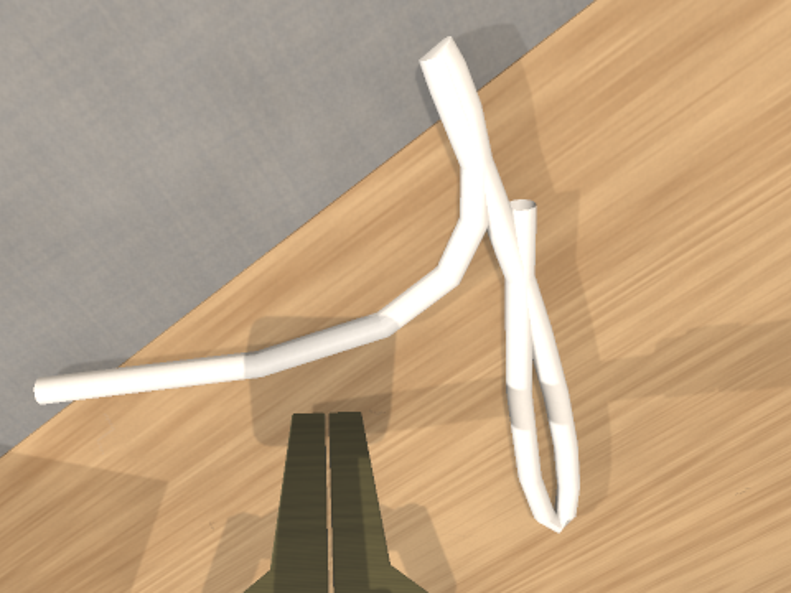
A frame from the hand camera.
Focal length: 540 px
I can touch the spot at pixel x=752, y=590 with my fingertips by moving 13.5 centimeters to the right, 8.3 centimeters down and 1.1 centimeters forward.
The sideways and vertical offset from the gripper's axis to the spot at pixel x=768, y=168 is 8.4 centimeters to the right and 5.5 centimeters up.
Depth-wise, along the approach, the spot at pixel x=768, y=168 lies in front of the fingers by 0.7 centimeters.
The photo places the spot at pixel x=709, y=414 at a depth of 13.3 centimeters.
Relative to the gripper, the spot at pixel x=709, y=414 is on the right.
